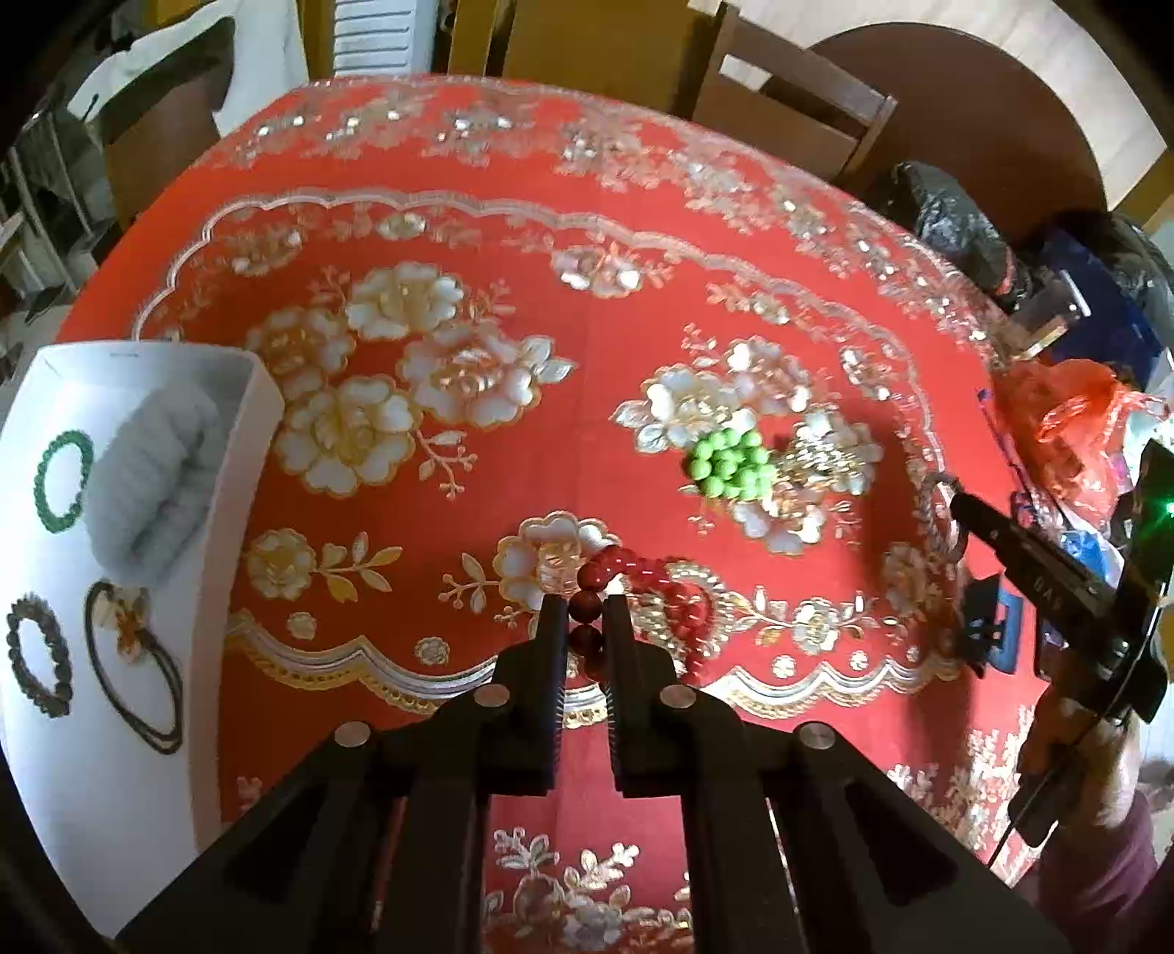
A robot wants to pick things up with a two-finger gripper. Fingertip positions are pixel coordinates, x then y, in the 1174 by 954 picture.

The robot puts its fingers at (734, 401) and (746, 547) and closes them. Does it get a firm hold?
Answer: Yes

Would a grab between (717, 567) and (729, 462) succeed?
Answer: No

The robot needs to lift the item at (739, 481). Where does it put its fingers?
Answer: [[666, 440], [788, 493]]

